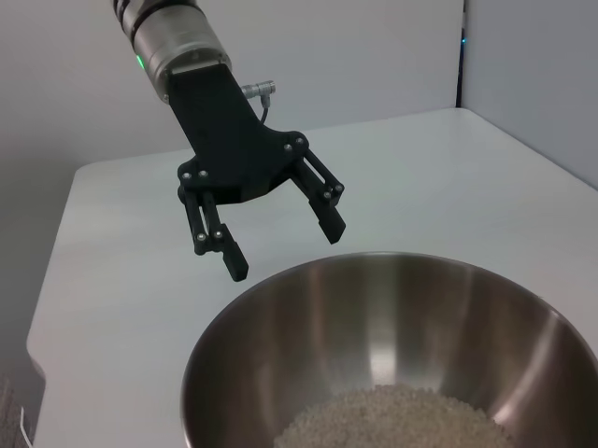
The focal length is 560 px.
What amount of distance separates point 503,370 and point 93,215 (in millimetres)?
502

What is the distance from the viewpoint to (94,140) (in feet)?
2.65

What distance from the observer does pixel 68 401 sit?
0.42 meters

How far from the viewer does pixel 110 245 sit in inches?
24.05

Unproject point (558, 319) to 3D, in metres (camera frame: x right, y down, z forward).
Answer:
(0.144, 0.054, 0.324)

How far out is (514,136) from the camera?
0.78 metres

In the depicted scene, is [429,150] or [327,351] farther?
[429,150]

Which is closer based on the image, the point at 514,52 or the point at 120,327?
the point at 120,327

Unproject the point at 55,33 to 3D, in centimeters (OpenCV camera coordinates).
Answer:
(-31.8, -24.5, 72.7)

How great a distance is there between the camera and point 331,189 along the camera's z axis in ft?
1.22

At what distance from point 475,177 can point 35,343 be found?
507 mm

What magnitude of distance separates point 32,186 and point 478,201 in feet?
2.02

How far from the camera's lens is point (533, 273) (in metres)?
0.52

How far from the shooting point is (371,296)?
398 mm

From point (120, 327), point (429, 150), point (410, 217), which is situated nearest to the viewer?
point (120, 327)

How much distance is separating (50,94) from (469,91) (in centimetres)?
60.2

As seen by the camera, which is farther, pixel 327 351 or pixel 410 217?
pixel 410 217

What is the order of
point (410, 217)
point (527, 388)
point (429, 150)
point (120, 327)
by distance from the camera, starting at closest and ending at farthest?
point (527, 388) < point (120, 327) < point (410, 217) < point (429, 150)

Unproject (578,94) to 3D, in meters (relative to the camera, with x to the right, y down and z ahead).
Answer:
(0.304, -0.145, 0.635)

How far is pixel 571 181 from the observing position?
66.4cm

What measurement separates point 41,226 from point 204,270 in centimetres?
41.9

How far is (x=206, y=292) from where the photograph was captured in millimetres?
526

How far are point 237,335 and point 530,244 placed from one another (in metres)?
0.33
